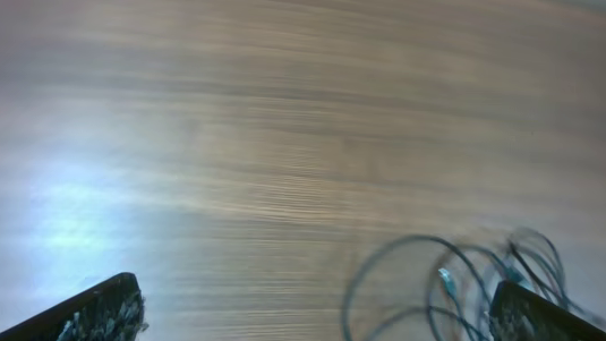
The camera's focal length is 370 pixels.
Tell me the distance from the camera to pixel 198,156.
Answer: approximately 391 millimetres
Pixel 357,324 — depth?
Answer: approximately 360 millimetres
What's the distance to pixel 573,34 from the camera position?
Answer: approximately 542 millimetres
What's the range from the camera to pixel 84,17?
Answer: approximately 424 millimetres
Work out how much farther pixel 34,111 lies from the camera than pixel 25,300 does.
Answer: approximately 54 millimetres
Distance of pixel 332,199 from camera < 600 millimetres? Reply YES or NO.
Answer: YES
